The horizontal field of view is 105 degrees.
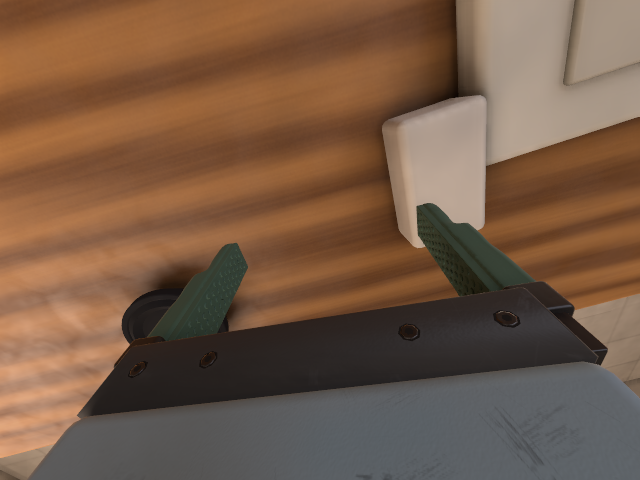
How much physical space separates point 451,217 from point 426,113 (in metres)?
0.08

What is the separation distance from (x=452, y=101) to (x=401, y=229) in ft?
0.33

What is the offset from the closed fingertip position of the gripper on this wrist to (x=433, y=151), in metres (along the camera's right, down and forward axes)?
(0.073, -0.059, 0.012)

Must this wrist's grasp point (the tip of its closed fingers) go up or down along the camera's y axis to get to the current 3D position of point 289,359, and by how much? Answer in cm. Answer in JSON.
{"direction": "down", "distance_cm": 2.9}

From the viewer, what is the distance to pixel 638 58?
15.6 cm

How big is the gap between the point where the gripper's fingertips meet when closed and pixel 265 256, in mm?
100

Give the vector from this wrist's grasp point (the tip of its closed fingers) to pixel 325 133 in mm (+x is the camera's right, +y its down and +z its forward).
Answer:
(1, -82, 37)

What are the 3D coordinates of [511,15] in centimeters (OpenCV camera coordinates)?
(11.2, -13.1, 14.3)

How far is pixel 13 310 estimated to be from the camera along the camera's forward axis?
0.767 feet

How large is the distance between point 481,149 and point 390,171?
0.06m

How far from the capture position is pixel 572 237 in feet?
0.85

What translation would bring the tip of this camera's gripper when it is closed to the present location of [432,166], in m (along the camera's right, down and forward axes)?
(0.074, -0.050, 0.016)

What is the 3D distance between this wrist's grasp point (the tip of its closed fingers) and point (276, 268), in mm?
104

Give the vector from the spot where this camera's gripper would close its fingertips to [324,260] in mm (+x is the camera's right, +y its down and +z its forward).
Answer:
(1, 21, 90)

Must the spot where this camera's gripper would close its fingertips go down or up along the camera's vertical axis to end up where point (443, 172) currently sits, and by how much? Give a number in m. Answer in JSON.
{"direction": "up", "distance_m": 0.046}

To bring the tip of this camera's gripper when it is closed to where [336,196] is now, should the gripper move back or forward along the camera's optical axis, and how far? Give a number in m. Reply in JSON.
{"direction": "forward", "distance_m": 0.061}

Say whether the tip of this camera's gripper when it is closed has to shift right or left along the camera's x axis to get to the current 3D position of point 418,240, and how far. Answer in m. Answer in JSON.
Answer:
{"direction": "right", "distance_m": 0.075}

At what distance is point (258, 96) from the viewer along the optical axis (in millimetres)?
175

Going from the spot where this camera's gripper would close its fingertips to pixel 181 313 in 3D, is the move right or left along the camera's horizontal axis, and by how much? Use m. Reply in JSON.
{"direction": "left", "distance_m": 0.062}

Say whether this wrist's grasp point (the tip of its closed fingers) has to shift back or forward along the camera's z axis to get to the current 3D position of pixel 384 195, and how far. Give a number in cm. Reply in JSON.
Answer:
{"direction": "forward", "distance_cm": 6.5}
